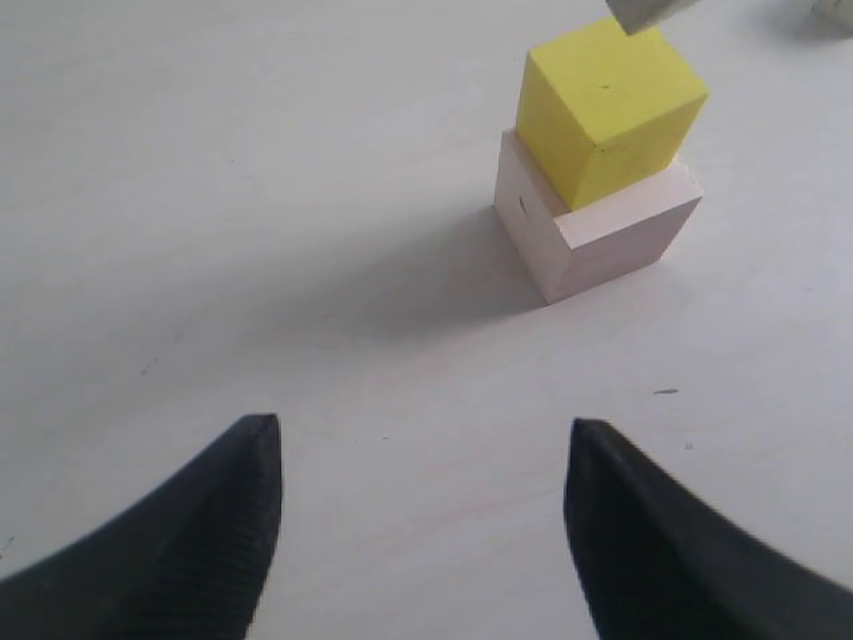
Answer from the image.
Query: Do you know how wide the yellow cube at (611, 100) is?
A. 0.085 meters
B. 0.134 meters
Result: A. 0.085 meters
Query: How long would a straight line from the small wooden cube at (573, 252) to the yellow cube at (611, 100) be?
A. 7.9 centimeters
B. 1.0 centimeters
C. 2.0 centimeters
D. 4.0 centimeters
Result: A. 7.9 centimeters
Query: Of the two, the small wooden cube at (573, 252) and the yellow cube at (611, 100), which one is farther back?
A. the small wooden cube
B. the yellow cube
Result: A. the small wooden cube
